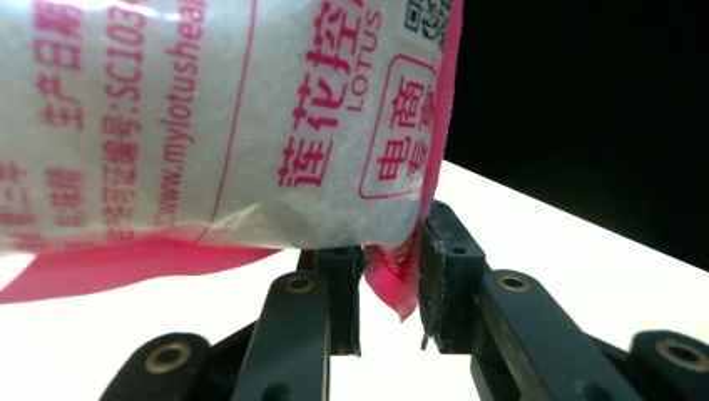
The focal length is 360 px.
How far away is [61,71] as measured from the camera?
4.6 cm

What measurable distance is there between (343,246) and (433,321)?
0.027m

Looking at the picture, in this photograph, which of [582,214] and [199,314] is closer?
[199,314]

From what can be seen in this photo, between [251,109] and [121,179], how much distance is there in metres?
0.022

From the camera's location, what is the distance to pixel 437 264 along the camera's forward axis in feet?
0.258

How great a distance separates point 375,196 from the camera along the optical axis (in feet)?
0.247

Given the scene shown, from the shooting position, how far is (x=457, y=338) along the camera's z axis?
0.265 feet

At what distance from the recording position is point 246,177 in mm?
61

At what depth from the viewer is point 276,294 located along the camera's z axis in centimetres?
6.8

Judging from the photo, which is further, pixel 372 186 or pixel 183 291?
pixel 183 291

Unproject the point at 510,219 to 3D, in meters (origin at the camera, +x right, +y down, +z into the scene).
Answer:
(0.128, 0.016, 0.298)

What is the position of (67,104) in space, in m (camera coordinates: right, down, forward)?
(-0.038, -0.013, 0.047)

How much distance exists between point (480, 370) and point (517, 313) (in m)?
0.018

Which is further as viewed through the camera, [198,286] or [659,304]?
[659,304]

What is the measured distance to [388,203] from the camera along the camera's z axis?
0.078 metres

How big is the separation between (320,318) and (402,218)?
0.031 metres

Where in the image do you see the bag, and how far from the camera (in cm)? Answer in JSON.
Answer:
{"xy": [209, 126], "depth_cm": 5.4}

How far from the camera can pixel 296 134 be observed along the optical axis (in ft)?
0.197
